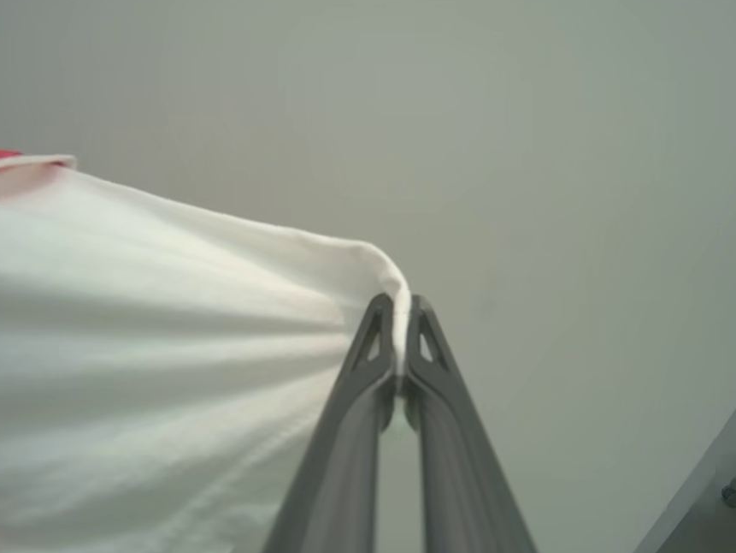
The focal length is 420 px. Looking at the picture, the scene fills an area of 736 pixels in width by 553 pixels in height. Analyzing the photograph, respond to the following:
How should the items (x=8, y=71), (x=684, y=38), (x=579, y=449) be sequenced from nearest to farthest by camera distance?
(x=684, y=38) < (x=8, y=71) < (x=579, y=449)

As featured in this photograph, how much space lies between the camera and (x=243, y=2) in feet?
0.796

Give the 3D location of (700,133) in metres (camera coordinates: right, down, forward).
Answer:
(0.201, -0.086, 0.240)

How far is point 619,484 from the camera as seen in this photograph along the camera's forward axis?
1.164ft

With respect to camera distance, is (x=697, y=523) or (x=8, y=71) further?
(x=697, y=523)

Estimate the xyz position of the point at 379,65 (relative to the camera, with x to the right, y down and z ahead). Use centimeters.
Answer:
(0.7, -12.6, 24.8)

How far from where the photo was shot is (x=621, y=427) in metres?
0.327

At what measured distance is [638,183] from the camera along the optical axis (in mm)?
255

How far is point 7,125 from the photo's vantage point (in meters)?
0.285

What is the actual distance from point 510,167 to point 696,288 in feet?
0.511

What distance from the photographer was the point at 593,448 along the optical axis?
337 mm

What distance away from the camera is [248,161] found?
276 mm

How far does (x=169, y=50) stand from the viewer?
257 mm

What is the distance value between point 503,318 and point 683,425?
177mm

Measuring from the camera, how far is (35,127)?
0.920 feet

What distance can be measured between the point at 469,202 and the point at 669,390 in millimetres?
215

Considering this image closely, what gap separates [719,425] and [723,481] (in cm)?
163.3

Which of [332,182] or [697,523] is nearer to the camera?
[332,182]

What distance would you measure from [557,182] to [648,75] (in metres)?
0.077

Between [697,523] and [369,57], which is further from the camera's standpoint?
[697,523]

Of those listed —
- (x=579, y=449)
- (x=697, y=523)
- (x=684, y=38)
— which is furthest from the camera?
(x=697, y=523)

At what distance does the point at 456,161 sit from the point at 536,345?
0.481ft

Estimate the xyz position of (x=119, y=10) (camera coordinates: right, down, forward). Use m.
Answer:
(-0.151, -0.161, 0.251)
